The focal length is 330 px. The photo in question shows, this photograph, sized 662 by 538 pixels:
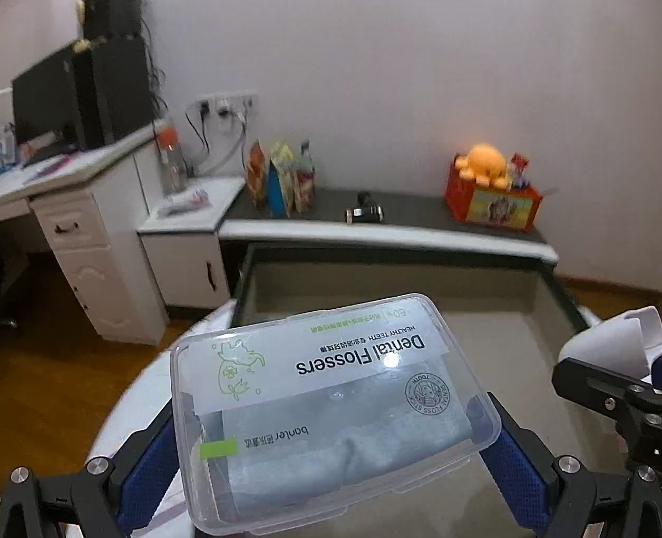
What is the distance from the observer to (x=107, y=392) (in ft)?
3.035

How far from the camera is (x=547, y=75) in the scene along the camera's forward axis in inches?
35.33

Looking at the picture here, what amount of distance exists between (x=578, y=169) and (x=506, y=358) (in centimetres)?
140.6

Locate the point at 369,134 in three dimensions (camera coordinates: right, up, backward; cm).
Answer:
(14.1, 50.8, -114.0)

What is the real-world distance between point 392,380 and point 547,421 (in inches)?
8.03

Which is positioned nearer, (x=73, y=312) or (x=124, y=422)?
(x=124, y=422)

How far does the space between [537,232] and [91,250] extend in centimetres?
160.2

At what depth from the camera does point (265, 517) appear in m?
0.060

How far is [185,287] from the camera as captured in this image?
1122 millimetres

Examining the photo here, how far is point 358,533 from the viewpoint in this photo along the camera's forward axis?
0.140 metres

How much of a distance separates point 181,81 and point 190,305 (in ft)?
2.909

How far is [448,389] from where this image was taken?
0.289 ft

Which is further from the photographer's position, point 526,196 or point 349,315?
point 526,196

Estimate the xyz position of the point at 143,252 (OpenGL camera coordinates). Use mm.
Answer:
(-664, 75, -1020)

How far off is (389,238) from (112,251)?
0.860m

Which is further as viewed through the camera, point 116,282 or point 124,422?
point 116,282

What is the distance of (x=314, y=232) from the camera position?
3.259 feet

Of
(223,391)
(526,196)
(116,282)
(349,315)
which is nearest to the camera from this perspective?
(223,391)

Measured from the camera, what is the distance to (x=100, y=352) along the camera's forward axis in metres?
1.062

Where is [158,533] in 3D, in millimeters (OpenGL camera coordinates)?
(-107, -157, -126)

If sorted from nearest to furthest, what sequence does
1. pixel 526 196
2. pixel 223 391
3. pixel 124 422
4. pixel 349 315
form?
pixel 223 391 < pixel 349 315 < pixel 124 422 < pixel 526 196

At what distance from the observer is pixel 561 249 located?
4.476ft

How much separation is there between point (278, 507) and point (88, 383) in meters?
1.326
